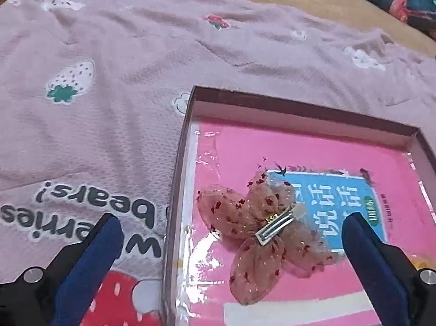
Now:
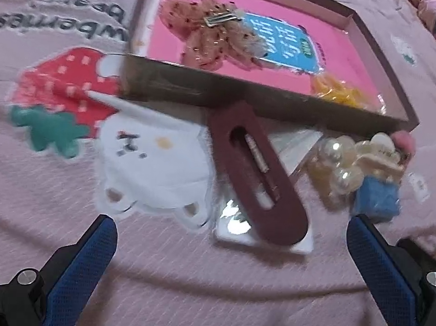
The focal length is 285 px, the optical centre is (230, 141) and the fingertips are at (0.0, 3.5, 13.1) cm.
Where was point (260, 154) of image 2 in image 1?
out of view
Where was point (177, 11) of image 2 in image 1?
[220, 212]
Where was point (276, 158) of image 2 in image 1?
out of view
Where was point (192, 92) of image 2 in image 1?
out of view
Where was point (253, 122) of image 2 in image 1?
out of view
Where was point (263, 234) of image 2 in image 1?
out of view
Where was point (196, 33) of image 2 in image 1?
[246, 253]
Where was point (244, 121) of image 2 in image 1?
out of view
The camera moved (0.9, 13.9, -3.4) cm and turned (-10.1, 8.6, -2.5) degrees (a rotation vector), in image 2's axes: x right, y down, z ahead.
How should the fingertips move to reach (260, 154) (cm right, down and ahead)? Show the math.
Same point in image 1: out of view, so can't triangulate
Depth ~ 17.0 cm
Right of the camera = (x - centre x) * depth / focal length = (260 - 230) * 17.0 / 285 = 1.8 cm
Down from the camera = (y - centre y) * depth / focal length = (154 - 141) * 17.0 / 285 = 0.8 cm
Offset = (right, down, depth) - fingertips = (1.8, 0.8, 17.0) - (0.0, 3.5, 13.1) = (1.8, -2.7, 3.9) cm
Would closing now pinch that exact spot? no
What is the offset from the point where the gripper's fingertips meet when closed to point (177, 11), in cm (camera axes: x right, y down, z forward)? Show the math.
Same point in image 1: (220, 212)
Lens distortion: too large to triangulate
Depth ~ 24.6 cm
Right of the camera ~ -5.0 cm
Down from the camera ~ -12.3 cm
Offset = (right, down, depth) - fingertips = (-5.0, -12.3, 24.6) - (0.0, 3.5, 13.1) = (-5.0, -15.8, 11.5) cm
Would closing now pinch that exact spot? no
